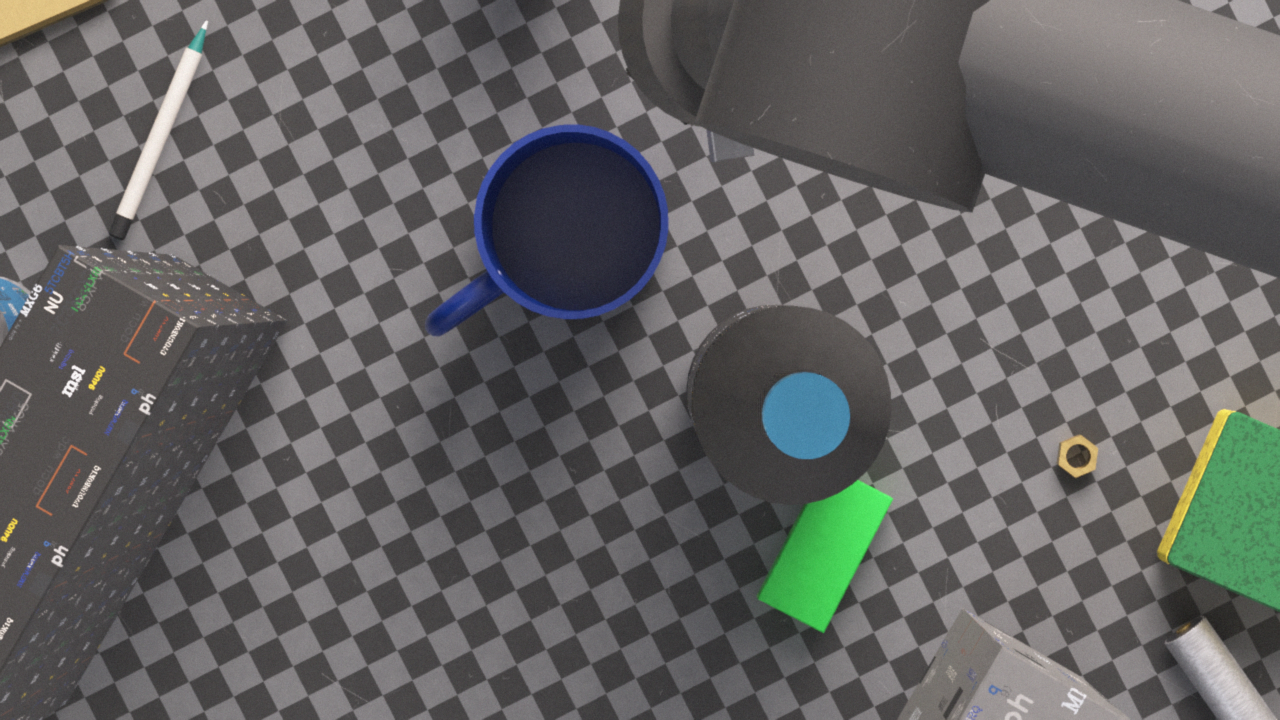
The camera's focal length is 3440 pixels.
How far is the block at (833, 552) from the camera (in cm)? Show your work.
Real size: about 3.3 cm
Opposite edges: (790, 530), (858, 565)
Size in pixels = sqrt((858 - 790)^2 + (565 - 530)^2) = 76 px
Depth = focal length * real size / size in pixels = 3440 * 3.3 / 76 = 149.4 cm
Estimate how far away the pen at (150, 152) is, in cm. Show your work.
Real size: about 10.1 cm
Opposite edges: (115, 237), (206, 21)
Size in pixels = sqrt((206 - 115)^2 + (237 - 21)^2) = 234 px
Depth = focal length * real size / size in pixels = 3440 * 10.1 / 234 = 148.5 cm
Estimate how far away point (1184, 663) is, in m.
1.484
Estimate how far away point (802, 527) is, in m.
1.481
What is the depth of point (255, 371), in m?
1.486
